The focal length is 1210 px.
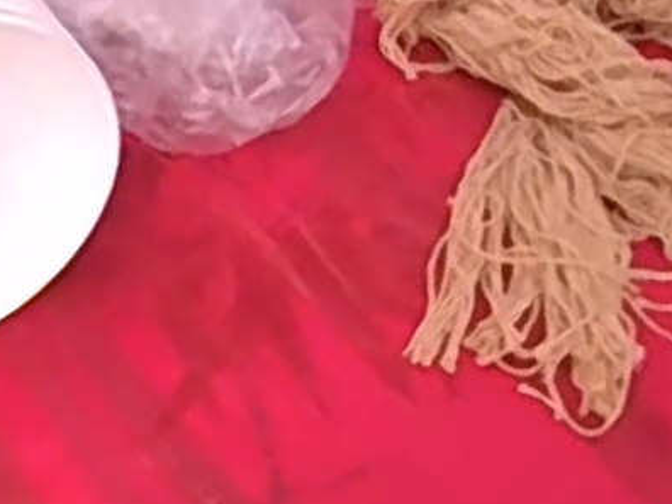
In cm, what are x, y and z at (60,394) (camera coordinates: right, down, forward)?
(-11.4, 5.9, 49.1)

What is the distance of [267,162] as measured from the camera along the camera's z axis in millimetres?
602

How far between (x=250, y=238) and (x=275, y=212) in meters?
0.022

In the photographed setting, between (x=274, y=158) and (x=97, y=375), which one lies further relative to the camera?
(x=274, y=158)

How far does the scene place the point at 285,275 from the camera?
21.65 inches

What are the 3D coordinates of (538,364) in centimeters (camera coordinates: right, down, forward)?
(8.6, 4.8, 53.4)

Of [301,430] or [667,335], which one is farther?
[667,335]

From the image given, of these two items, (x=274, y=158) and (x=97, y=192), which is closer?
(x=97, y=192)

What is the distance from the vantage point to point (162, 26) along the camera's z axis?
23.22 inches

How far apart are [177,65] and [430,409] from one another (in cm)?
20.3

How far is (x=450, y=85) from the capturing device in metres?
0.654

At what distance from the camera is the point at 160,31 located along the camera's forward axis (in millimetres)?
589

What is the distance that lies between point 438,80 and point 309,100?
8.8 cm

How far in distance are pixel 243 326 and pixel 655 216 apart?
20.4 centimetres

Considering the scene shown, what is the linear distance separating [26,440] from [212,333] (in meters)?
0.094

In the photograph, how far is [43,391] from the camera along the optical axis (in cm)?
49.1

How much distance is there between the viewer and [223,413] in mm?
500

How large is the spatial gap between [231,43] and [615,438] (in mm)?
256

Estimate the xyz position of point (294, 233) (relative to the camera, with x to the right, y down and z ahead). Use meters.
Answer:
(-0.020, -0.009, 0.568)

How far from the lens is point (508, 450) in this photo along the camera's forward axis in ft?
1.668

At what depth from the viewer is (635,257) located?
0.583 metres
